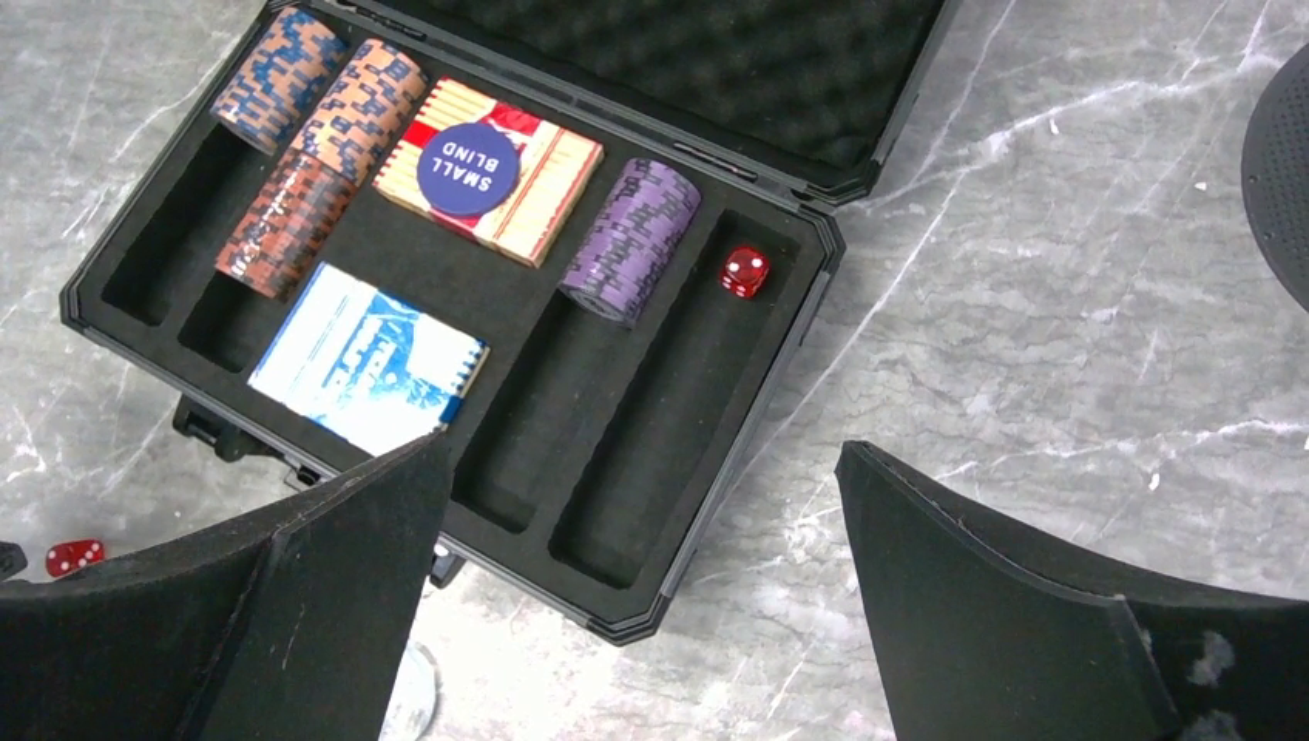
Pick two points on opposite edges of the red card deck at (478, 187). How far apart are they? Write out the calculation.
True span ~ 6.7 cm
Edge pixels: (458, 231), (516, 108)
Span in the image = sqrt((516 - 458)**2 + (231 - 108)**2) = 136 px
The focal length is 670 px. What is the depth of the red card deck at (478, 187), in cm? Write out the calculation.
Depth = focal length * true span / span in the image = 670 * 6.7 / 136 = 33.0 cm
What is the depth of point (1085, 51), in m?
0.356
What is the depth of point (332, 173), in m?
0.317
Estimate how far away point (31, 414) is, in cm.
39.3
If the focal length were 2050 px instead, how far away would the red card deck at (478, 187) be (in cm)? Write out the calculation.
Depth = focal length * true span / span in the image = 2050 * 6.7 / 136 = 101.0 cm
